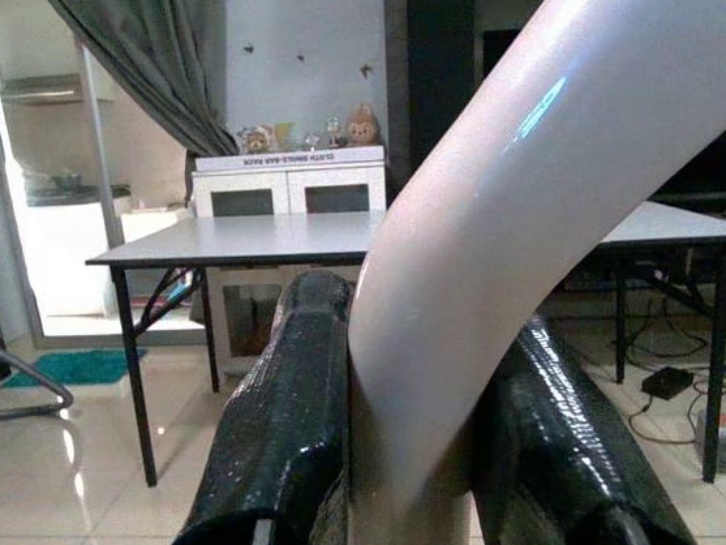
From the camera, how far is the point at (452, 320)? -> 61 mm
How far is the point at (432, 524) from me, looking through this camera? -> 75 mm
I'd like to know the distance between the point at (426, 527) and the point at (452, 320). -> 34 mm
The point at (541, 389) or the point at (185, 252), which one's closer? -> The point at (541, 389)
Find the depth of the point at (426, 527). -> 75 mm
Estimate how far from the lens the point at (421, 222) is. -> 62 mm
